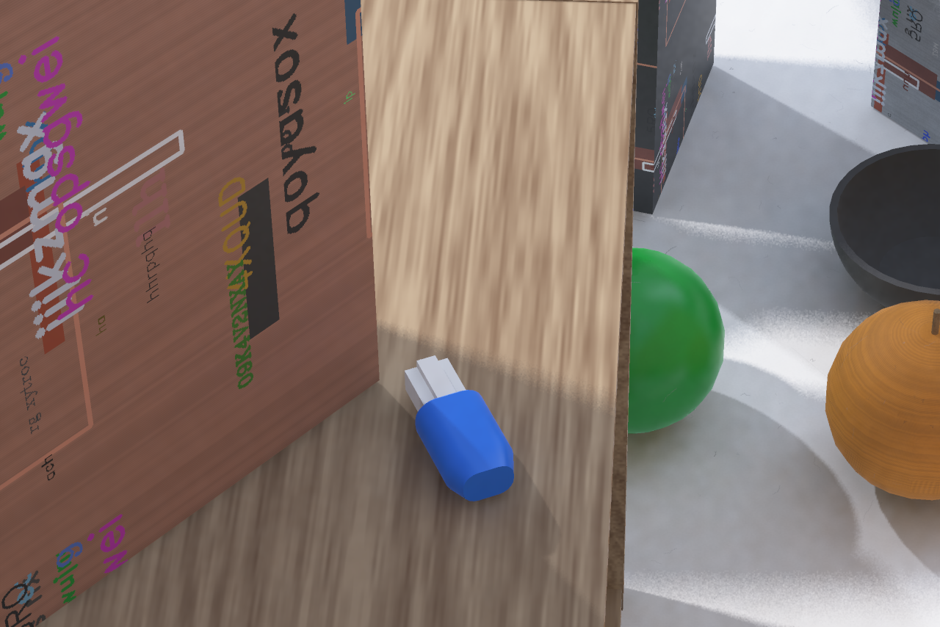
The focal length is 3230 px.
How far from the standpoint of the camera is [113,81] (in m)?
0.687

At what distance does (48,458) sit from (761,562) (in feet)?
1.460

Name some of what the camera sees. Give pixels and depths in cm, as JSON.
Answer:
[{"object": "plug", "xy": [459, 432], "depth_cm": 79.0}]

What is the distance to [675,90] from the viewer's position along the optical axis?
1.258 meters

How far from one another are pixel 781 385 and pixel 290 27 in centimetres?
50.4

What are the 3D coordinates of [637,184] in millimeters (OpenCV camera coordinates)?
(65, -50, 1253)

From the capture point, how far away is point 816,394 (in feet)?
3.902

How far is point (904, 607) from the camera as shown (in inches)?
43.85

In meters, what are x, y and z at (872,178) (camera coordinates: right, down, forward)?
(0.154, -0.051, 1.236)

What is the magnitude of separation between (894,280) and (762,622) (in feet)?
0.493

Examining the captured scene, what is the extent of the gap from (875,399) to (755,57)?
25.9 centimetres

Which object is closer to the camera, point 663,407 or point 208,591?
point 208,591

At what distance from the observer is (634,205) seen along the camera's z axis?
1.261 meters

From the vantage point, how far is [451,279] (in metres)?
0.849

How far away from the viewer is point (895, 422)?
110.9 centimetres

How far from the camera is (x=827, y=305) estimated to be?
1.224 metres

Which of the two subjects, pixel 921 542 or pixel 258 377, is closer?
pixel 258 377

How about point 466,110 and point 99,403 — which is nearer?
point 99,403
